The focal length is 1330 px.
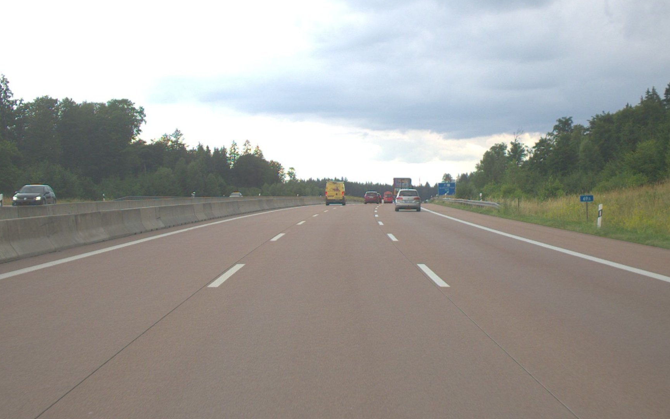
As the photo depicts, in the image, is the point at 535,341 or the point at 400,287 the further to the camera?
the point at 400,287

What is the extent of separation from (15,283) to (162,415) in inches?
467

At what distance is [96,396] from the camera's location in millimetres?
9642

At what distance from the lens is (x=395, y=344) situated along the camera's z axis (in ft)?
42.3

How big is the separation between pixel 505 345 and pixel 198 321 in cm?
378

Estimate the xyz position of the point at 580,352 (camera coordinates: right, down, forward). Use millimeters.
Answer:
(2280, 1315, 12367)

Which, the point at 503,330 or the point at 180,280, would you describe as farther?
the point at 180,280

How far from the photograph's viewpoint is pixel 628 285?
20766mm

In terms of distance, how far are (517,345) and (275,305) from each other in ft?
15.9

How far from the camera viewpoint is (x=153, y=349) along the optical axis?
12421 mm

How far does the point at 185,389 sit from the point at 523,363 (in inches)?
127

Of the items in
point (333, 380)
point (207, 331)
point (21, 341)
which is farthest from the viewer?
point (207, 331)

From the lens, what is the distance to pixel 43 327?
1417 cm

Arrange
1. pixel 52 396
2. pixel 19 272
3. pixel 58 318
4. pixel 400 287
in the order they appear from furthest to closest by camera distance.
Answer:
pixel 19 272 > pixel 400 287 > pixel 58 318 > pixel 52 396

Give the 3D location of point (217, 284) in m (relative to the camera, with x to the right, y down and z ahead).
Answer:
(-1.76, 1.12, 20.02)

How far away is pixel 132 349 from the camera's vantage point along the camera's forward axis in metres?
12.4

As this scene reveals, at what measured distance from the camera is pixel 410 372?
36.0 ft

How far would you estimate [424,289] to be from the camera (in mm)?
19643

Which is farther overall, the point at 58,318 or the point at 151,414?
the point at 58,318

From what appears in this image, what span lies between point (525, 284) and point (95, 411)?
12.7m

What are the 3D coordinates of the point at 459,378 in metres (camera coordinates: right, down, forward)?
(0.99, 1.34, 10.65)

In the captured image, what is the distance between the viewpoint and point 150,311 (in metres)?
16.1

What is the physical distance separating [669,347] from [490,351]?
182 centimetres
